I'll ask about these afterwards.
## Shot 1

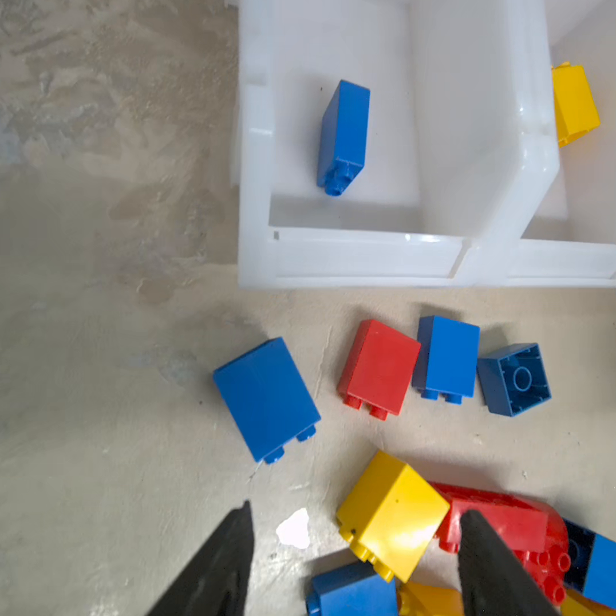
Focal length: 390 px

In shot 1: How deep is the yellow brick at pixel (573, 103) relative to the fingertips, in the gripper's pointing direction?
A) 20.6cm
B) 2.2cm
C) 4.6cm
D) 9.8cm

A

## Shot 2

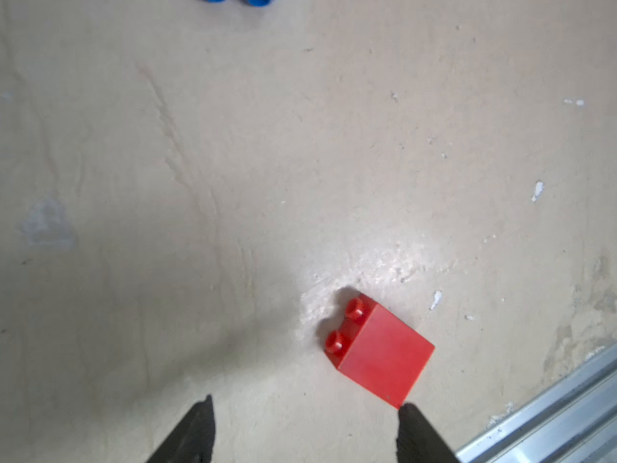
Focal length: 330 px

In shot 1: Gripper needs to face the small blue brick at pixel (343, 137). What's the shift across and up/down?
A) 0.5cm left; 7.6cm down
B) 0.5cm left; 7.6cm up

B

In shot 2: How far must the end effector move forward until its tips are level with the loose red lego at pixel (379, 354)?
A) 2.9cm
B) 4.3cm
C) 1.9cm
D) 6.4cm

B

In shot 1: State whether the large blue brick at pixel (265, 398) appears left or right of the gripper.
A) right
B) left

B

